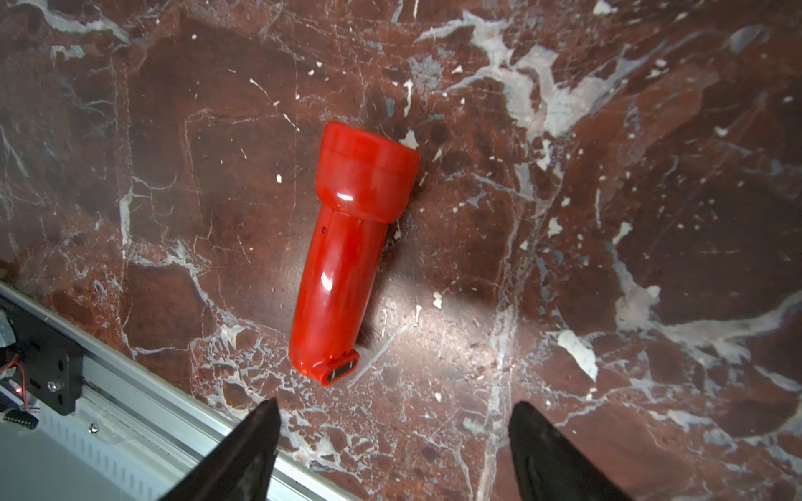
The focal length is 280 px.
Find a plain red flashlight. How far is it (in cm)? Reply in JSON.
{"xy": [366, 165], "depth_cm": 11.4}
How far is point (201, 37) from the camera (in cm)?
17.3
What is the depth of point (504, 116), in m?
0.136
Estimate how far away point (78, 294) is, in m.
0.246
